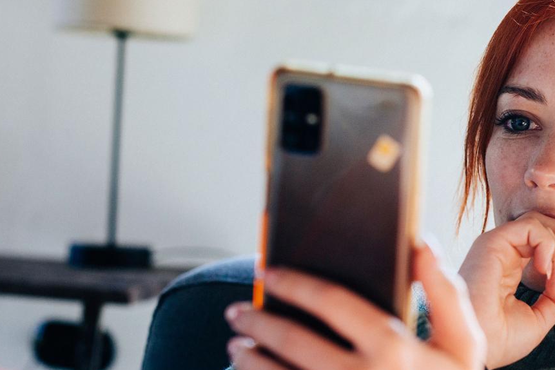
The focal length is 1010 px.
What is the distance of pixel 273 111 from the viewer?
55 centimetres

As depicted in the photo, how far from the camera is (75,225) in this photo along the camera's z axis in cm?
272

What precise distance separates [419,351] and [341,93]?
14cm

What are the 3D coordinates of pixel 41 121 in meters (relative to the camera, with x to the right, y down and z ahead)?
(-0.62, -0.17, 2.74)

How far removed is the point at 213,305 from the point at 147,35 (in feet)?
4.44

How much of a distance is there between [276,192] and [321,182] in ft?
0.08

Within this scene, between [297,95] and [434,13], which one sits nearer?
[297,95]

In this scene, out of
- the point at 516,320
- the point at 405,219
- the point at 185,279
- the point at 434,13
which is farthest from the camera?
the point at 434,13

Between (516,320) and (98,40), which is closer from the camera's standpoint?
(516,320)

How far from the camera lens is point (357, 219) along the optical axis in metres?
0.52

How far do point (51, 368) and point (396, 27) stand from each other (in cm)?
125

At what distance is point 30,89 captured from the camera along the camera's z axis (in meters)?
2.75

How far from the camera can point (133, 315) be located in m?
2.62

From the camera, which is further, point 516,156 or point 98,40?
point 98,40

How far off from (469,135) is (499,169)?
0.55ft

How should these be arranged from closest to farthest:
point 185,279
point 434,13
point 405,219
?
1. point 405,219
2. point 185,279
3. point 434,13

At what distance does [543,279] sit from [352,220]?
1.28ft

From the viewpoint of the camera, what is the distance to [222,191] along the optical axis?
256 centimetres

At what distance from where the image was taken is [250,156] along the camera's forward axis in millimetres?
2542

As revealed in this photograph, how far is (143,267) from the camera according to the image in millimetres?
2271

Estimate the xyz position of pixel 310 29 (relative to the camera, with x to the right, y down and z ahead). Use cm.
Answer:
(8, -38, 248)

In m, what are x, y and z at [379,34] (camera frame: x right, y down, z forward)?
(0.24, -0.36, 2.40)

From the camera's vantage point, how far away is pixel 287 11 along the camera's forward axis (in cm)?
250
